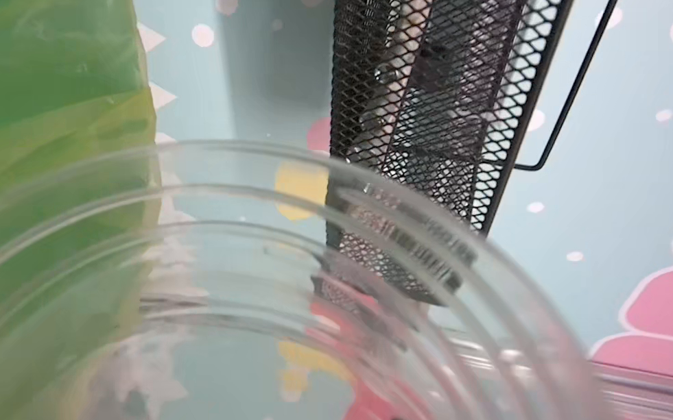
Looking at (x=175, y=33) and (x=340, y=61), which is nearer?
(x=340, y=61)

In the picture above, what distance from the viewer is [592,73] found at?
0.43m

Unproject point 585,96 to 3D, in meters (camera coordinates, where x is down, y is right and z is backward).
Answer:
(-0.085, 0.187, -0.447)

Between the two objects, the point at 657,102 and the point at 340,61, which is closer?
the point at 340,61

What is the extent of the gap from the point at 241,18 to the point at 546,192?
327 mm

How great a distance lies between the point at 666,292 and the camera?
0.60m

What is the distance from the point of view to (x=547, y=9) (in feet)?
0.66

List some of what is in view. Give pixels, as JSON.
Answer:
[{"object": "held jar", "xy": [190, 307]}]

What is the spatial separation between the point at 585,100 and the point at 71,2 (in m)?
0.42

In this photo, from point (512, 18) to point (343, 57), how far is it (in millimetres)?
69

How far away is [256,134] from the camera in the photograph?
1.596 ft

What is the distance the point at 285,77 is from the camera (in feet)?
1.45

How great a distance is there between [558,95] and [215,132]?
30.2 cm

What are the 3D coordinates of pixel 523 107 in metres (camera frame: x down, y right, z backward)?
(-0.040, 0.073, -0.228)

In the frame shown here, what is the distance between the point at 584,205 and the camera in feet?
1.72

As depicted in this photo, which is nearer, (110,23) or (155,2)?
(110,23)

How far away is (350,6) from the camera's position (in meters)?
0.22

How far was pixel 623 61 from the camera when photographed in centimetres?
42.7
